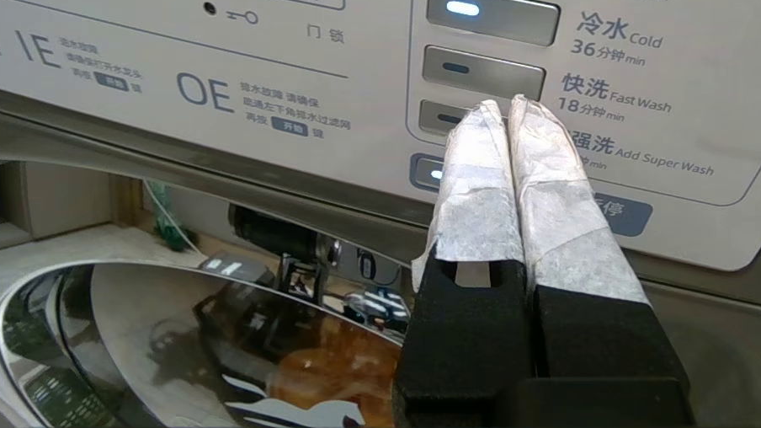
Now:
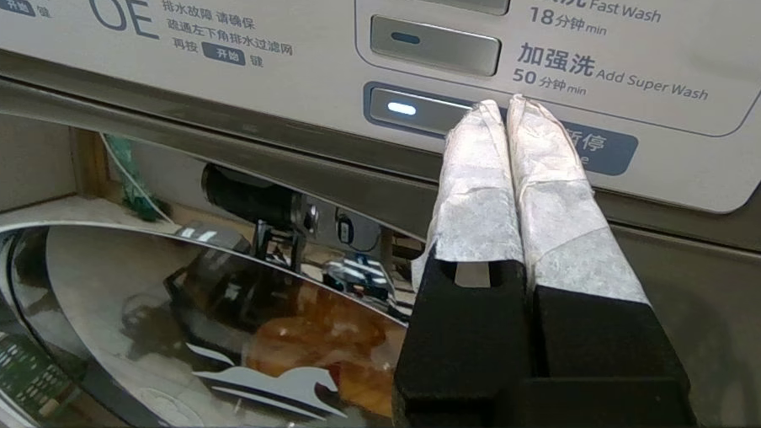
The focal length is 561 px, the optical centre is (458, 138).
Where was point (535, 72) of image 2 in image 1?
hidden
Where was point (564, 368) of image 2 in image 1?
on the gripper
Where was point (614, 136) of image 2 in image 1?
[631, 203]
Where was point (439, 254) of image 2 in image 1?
on the gripper
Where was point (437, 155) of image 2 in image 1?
hidden
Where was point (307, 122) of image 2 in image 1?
[358, 184]
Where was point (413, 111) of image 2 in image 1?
hidden
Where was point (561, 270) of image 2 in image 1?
on the gripper
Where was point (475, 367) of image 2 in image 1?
on the gripper
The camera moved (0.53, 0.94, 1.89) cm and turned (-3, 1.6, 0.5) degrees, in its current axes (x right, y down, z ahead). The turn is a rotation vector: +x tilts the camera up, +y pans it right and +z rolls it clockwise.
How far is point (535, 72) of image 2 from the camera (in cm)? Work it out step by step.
Same point in image 1: hidden, so can't triangulate
Depth ≈ 12.1 cm
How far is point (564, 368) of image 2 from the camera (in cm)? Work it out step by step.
Same point in image 1: it moves with the camera, so can't triangulate
Depth ≈ 6.8 cm
